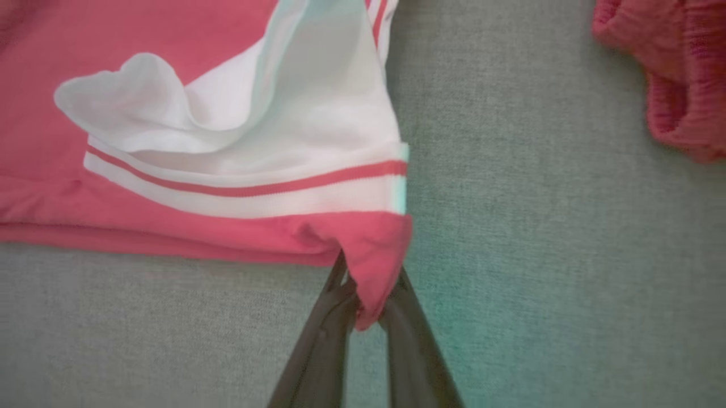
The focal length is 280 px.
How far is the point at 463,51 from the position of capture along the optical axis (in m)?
0.128

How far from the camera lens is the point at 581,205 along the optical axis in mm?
119

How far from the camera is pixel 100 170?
130mm

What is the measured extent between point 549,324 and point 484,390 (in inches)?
1.63

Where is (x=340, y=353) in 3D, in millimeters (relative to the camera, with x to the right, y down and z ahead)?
(-5, 30, 64)

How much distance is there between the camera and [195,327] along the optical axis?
0.465 feet

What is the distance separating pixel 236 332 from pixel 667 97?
22.0cm

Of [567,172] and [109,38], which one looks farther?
[109,38]

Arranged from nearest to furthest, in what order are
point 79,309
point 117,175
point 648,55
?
1. point 648,55
2. point 117,175
3. point 79,309

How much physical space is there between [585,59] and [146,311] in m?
0.249

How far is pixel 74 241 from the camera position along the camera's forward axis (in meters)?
0.147

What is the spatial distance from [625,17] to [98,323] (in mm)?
287

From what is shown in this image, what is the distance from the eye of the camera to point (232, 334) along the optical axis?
0.139 metres

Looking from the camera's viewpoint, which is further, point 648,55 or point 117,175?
point 117,175

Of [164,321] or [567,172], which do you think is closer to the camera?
[567,172]

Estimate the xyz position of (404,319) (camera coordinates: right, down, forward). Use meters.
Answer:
(0.010, 0.023, 0.068)

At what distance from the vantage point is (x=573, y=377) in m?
0.119

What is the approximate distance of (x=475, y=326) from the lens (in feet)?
0.406

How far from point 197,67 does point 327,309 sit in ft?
0.462

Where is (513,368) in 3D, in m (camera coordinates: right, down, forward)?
(0.067, 0.063, 0.122)

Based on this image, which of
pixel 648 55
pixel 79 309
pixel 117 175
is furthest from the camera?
pixel 79 309

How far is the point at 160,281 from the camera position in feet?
0.471
